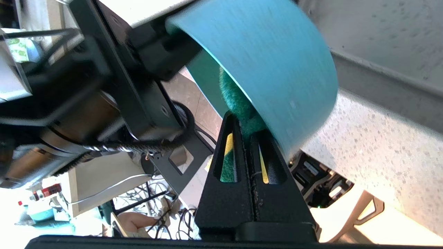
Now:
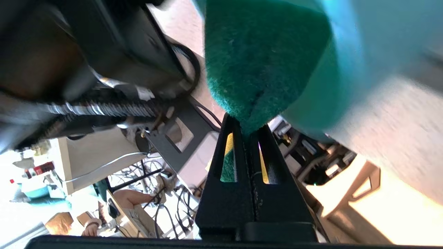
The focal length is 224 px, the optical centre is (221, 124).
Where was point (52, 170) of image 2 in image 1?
[59, 192]
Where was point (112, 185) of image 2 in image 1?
[117, 207]
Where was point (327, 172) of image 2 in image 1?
[330, 194]
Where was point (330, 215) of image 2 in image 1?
[335, 239]
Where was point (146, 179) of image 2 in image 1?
[151, 201]
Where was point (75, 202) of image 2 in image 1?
[79, 225]
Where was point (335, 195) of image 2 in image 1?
[340, 218]
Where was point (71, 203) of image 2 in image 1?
[75, 226]
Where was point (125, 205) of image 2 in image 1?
[129, 229]
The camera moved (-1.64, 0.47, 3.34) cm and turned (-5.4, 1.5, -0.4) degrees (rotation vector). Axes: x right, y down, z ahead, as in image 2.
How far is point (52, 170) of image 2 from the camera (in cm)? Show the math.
Match in image 1: (59, 192)
Lens distortion: small
With the camera's turn undone = (59, 192) rotated by (5.4, -1.5, 0.4) degrees = (53, 169)
Disparity in x = 53 - 52 = 1 px, too small to triangulate
Estimated depth ≈ 137.4 cm
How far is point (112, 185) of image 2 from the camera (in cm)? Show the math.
Match in image 1: (117, 207)
Lens distortion: small
With the camera's turn undone = (117, 207) rotated by (5.4, -1.5, 0.4) degrees = (113, 184)
Disparity in x = 113 - 112 = 1 px, too small to triangulate
Estimated depth ≈ 193.2 cm
